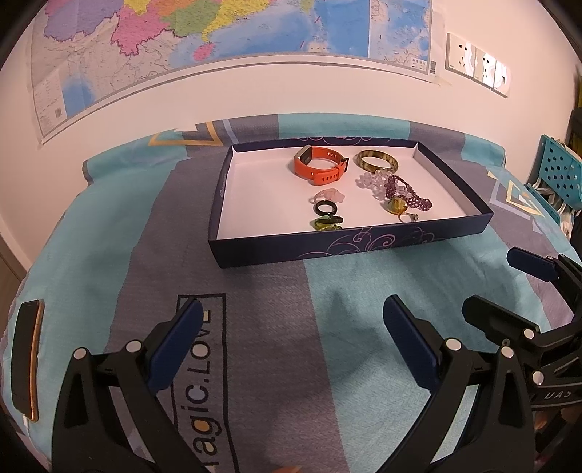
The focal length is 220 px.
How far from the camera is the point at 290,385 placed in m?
0.11

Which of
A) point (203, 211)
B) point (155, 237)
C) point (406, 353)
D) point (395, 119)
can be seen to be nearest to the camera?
point (406, 353)

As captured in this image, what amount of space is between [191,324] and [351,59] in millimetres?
418

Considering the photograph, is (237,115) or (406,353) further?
(237,115)

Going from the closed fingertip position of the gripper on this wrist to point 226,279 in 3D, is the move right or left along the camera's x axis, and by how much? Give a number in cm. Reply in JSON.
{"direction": "left", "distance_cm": 5.1}

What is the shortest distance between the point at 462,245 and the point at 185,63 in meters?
0.47

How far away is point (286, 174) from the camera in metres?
0.27

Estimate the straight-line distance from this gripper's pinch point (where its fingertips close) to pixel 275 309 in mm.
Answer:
29

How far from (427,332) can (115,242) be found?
0.28m

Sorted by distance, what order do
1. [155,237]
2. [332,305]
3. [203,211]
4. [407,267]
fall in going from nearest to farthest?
[332,305] → [407,267] → [155,237] → [203,211]

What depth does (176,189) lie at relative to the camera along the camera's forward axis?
0.26m

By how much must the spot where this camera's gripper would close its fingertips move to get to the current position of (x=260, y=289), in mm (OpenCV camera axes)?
(-24, 6, 32)

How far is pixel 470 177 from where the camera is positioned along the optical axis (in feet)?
0.94

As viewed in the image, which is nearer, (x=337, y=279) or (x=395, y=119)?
(x=337, y=279)

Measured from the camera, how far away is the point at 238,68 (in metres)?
0.28

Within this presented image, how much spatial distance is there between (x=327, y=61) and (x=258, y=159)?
0.696 feet

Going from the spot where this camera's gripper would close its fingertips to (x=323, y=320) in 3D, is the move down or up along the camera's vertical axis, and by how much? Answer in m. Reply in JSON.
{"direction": "down", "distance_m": 0.024}

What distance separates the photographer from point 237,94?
315 millimetres

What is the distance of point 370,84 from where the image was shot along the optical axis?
1.036ft

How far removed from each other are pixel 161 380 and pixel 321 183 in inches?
9.33

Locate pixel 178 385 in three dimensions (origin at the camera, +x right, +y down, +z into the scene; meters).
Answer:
(-0.074, 0.097, 0.106)

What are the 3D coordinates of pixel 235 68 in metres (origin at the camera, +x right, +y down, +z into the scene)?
(-0.093, -0.272, 0.282)

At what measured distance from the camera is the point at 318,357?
0.413 ft

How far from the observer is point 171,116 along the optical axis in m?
0.32

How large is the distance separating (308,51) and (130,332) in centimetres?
42.9

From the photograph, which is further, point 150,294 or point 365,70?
point 365,70

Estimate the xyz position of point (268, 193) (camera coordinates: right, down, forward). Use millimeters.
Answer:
(-27, -46, 244)
